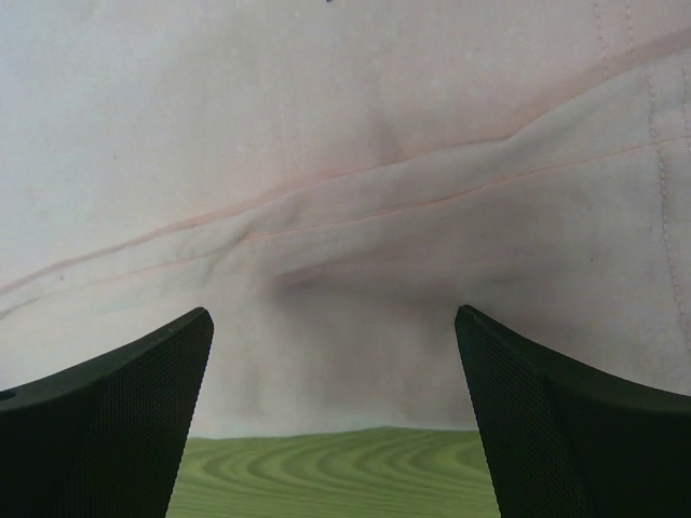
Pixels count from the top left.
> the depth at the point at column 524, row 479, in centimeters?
9 cm
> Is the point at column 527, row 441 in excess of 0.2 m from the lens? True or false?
false
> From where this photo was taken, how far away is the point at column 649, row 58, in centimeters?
11 cm
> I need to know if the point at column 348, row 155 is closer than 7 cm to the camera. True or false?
false
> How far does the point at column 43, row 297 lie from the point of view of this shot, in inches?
9 in
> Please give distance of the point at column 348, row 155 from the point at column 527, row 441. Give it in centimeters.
10 cm
